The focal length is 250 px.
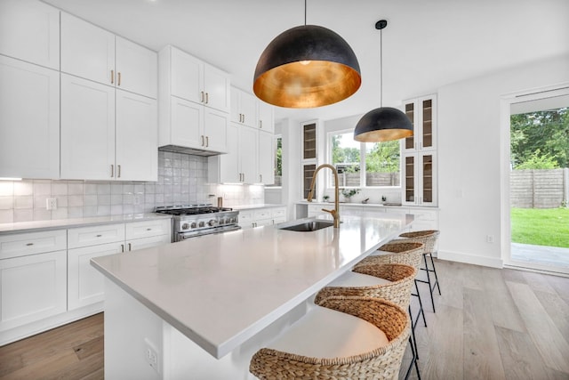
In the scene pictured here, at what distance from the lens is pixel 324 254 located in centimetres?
119

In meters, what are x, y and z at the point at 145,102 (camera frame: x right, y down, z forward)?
(-1.62, -1.01, 2.94)

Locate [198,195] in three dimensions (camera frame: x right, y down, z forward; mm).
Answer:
(-1284, 80, 3785)

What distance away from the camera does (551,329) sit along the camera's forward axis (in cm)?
209

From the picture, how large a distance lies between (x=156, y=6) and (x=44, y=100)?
4.27ft

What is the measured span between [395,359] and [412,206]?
4224 mm

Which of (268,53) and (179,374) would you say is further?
(268,53)

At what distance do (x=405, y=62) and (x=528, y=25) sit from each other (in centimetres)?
118

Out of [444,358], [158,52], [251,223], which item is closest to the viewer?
[444,358]

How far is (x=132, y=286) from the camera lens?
2.74 feet

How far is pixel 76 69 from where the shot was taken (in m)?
2.42

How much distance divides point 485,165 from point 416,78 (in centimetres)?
167

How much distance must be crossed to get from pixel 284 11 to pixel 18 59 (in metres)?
2.32

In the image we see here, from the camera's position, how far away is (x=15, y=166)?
82.3 inches

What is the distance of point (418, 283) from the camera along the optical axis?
10.3ft

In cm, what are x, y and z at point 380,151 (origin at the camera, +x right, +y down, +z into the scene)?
(201, -80, 527)

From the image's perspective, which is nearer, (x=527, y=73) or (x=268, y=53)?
(x=268, y=53)

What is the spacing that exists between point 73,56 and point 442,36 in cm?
379

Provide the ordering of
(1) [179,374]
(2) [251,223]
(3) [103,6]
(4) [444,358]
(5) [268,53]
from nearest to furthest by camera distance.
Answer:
(1) [179,374] < (5) [268,53] < (4) [444,358] < (3) [103,6] < (2) [251,223]

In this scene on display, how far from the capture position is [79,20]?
95.8 inches

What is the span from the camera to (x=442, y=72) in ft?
11.9

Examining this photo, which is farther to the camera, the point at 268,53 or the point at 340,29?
the point at 340,29

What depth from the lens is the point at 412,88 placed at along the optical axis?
4168 millimetres
